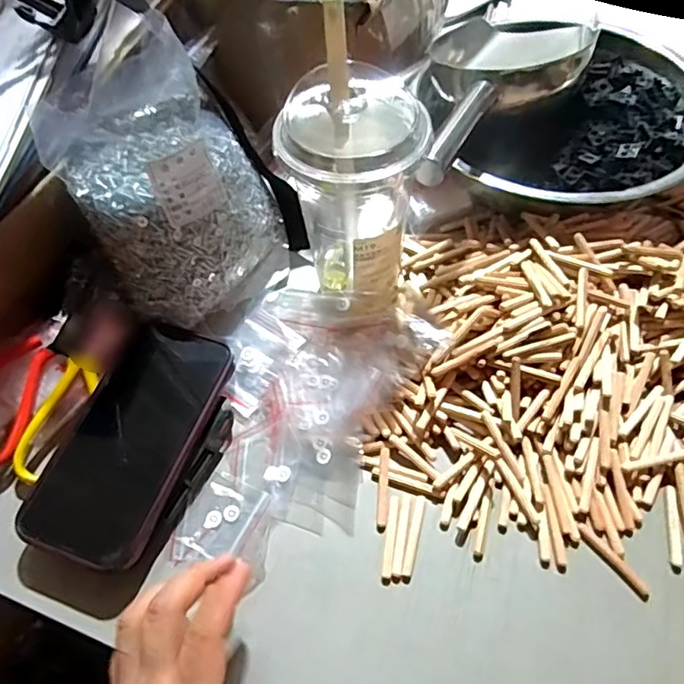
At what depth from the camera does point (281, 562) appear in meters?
0.354

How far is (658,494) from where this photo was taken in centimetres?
36.2

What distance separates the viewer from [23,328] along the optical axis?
413mm

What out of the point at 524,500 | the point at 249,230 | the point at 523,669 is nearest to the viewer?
the point at 523,669

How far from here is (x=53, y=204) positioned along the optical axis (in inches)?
15.26

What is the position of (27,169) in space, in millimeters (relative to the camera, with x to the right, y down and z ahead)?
(-197, -109, 357)

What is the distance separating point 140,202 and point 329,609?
0.915 feet

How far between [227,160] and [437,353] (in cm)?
19.6

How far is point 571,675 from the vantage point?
314 millimetres

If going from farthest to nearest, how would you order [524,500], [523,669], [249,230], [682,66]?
[682,66], [249,230], [524,500], [523,669]

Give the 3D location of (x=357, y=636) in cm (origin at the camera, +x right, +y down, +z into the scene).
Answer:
(0.9, 17.0, 33.1)

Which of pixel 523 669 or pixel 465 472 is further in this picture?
pixel 465 472

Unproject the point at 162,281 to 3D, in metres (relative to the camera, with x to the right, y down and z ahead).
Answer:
(-0.127, -0.043, 0.402)

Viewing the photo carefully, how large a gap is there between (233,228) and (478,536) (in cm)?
26.6

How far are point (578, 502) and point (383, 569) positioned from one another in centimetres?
13.0

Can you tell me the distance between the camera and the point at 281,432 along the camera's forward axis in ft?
1.299

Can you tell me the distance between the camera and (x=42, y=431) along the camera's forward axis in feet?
1.289

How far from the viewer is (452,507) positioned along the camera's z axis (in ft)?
1.190

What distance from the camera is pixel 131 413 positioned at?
498 millimetres

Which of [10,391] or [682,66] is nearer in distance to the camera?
[10,391]

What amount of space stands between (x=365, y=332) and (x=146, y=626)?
0.758ft

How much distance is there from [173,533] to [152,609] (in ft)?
0.258

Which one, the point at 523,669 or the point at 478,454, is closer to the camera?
the point at 523,669
